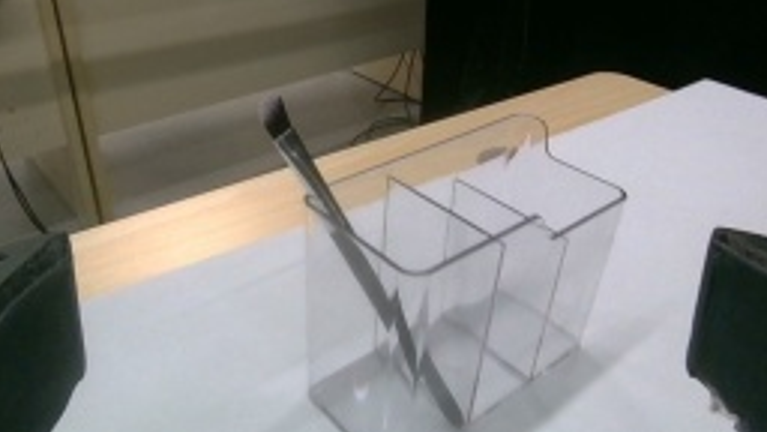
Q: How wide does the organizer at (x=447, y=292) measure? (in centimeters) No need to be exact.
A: The organizer at (x=447, y=292): about 15 cm.
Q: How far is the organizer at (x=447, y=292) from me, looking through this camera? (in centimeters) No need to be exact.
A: It's about 21 cm away.
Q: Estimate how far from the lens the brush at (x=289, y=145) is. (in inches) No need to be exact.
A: Roughly 9 in from the viewpoint.
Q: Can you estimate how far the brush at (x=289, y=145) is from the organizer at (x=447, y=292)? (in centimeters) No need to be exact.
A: My estimate is 7 cm.
